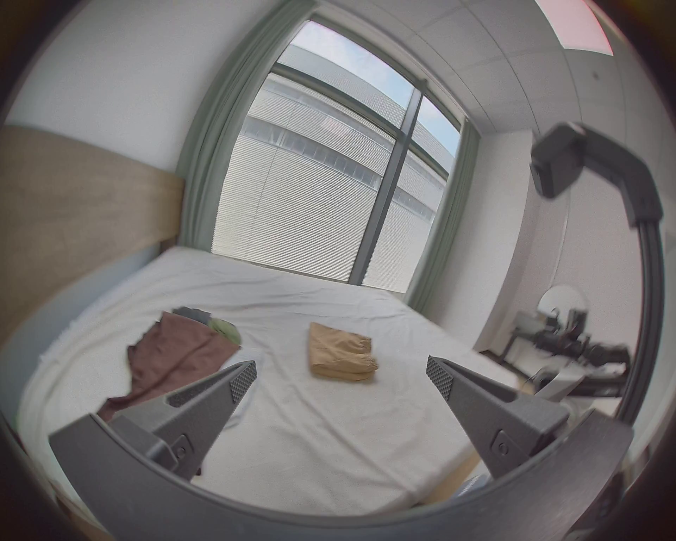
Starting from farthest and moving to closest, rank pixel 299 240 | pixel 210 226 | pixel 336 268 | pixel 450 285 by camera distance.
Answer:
pixel 450 285 → pixel 336 268 → pixel 299 240 → pixel 210 226

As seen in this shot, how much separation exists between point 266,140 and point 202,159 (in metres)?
0.522

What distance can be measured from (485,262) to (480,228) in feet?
1.400

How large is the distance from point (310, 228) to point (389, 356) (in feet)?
4.013

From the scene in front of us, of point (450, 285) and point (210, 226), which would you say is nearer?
point (210, 226)

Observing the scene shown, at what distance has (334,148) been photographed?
1444mm

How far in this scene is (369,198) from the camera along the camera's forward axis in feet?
5.740

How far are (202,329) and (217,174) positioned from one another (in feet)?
3.590

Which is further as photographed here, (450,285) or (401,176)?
(450,285)

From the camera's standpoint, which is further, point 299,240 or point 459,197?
point 459,197

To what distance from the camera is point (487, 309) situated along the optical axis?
5.360 feet

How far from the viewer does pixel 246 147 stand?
1.153 meters

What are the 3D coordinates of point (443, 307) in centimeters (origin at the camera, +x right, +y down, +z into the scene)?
(131.4, 45.9, 206.9)

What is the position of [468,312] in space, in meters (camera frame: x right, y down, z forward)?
(1.496, 0.485, 1.805)

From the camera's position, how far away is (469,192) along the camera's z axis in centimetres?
199.6

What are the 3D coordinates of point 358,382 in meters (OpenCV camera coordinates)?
(0.066, 0.364, 0.535)

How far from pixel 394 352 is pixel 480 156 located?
2833 mm

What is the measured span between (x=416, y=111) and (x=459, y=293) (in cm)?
214.3

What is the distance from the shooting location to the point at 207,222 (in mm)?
1104

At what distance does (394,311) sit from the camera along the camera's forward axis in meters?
1.370

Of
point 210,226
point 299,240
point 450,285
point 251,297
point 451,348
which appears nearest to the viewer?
point 251,297

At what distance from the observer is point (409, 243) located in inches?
78.49

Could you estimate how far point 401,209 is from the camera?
182.2 centimetres
